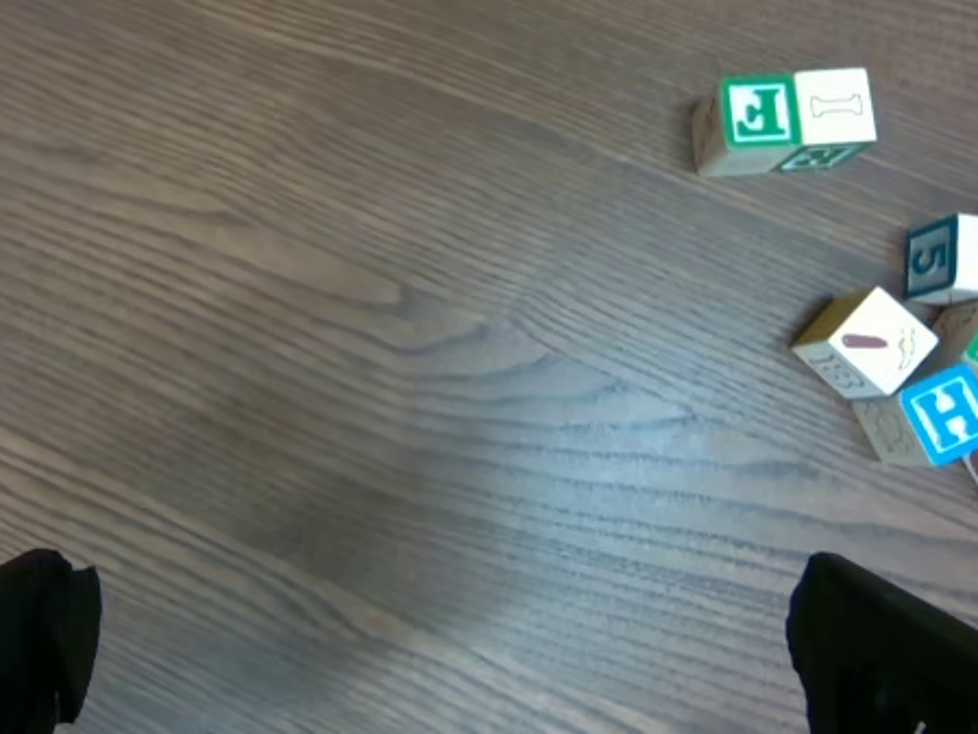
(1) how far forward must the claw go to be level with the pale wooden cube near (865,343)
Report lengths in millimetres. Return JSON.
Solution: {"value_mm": 168}
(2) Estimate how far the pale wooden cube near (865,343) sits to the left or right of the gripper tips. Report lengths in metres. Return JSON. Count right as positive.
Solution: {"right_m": 0.170}
